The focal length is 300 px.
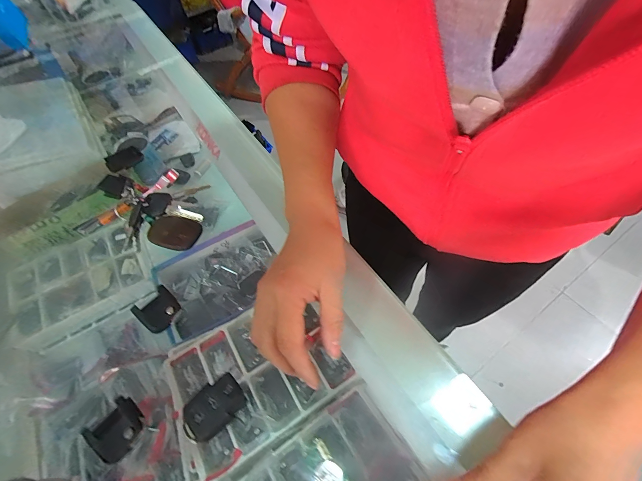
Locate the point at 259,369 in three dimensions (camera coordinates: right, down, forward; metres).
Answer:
(-0.087, 0.185, 0.424)

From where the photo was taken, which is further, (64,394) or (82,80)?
(82,80)

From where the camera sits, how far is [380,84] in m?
0.175

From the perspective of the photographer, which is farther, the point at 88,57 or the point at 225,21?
the point at 225,21

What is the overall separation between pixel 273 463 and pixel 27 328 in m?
0.509

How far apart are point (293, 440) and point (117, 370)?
1.027 ft

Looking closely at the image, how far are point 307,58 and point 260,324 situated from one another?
0.242 metres

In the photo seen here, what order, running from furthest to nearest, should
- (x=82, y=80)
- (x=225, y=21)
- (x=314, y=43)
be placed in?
(x=225, y=21) → (x=82, y=80) → (x=314, y=43)

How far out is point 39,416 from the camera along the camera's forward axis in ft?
1.509

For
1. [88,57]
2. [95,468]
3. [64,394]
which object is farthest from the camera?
[88,57]

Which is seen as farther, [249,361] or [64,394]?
[64,394]

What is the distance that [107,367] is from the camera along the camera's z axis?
1.669ft

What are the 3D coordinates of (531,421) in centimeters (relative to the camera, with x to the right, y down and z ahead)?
(13.1, 11.3, 18.5)

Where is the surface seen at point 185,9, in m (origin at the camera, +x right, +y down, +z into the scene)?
(-0.879, -1.495, 1.921)

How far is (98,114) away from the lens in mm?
905

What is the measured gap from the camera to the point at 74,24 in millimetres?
640

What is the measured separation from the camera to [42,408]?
18.43 inches

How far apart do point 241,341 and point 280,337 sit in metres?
0.267

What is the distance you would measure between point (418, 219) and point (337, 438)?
0.270 m

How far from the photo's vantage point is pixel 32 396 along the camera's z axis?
0.466 meters

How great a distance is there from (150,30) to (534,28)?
1.074 m

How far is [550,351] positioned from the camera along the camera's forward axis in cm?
108.5

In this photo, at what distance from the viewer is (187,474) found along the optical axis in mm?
394
